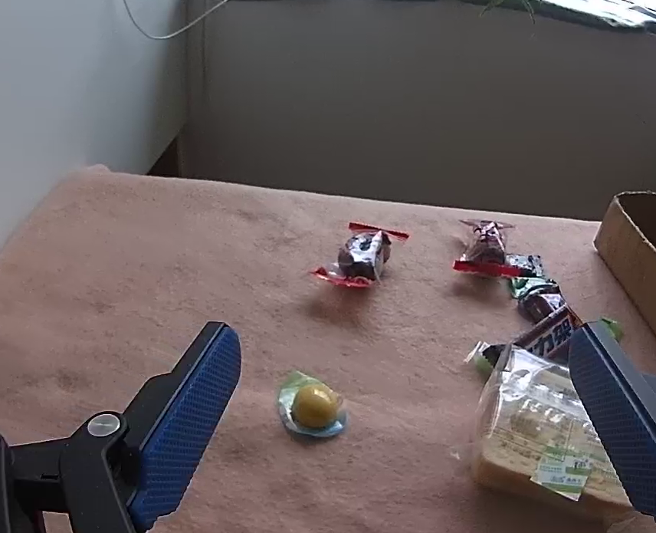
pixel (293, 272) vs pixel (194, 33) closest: Pixel (293, 272)
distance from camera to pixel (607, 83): 0.755 meters
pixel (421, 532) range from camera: 0.224 meters
